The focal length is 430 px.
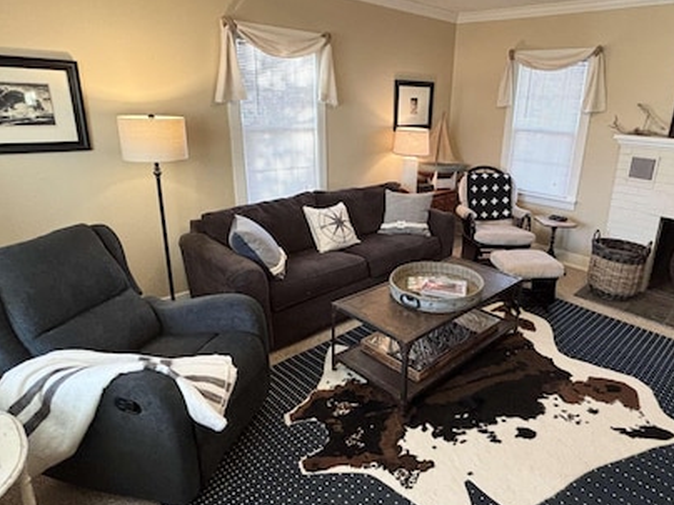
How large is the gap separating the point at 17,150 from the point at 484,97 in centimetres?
414

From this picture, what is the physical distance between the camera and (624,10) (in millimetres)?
3384

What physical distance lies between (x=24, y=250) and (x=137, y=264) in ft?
4.34

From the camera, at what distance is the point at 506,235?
3687mm

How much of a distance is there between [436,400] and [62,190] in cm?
264

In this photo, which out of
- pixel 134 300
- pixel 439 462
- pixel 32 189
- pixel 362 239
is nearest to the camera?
pixel 439 462

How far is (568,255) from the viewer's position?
4277mm

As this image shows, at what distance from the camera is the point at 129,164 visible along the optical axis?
3199 mm

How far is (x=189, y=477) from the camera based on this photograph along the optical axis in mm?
1822

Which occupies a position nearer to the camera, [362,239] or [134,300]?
[134,300]

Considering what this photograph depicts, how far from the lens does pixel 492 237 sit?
3.70 meters

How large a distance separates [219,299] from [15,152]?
5.12 ft

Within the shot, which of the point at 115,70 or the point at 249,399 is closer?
the point at 249,399

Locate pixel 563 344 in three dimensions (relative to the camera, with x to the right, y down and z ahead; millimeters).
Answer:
(1600, 641, 2872)

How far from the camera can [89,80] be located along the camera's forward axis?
293cm

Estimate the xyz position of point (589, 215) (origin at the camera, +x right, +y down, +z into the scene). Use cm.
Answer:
(256, -37, 403)

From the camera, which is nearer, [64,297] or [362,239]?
[64,297]

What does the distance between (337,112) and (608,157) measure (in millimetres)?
2608

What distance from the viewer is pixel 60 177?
2.98 m

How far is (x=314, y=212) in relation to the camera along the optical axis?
140 inches

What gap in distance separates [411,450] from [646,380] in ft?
5.21

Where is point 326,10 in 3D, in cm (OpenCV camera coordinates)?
(-6, -211, 373)

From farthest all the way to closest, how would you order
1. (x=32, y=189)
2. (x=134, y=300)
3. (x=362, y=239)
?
1. (x=362, y=239)
2. (x=32, y=189)
3. (x=134, y=300)
